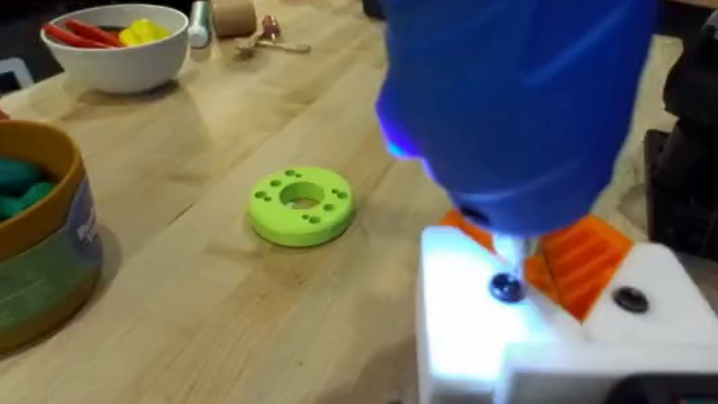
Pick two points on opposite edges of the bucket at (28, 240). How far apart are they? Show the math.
Physical size ≈ 14.6 cm
Opposite edges: (42, 124), (42, 337)
Size in pixels = 337 - 124 = 213 px
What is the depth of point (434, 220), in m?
0.424
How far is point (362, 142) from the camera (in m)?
0.519
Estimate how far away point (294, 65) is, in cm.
66.6
